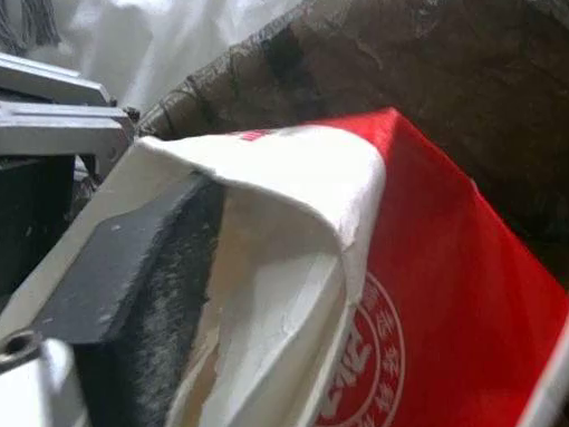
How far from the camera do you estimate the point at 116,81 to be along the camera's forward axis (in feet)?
1.644

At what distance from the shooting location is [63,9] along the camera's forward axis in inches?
19.88

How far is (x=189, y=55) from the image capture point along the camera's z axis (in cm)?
50.8

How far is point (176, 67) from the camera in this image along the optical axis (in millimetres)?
507

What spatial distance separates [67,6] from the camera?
505 millimetres

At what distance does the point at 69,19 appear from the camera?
0.504 m
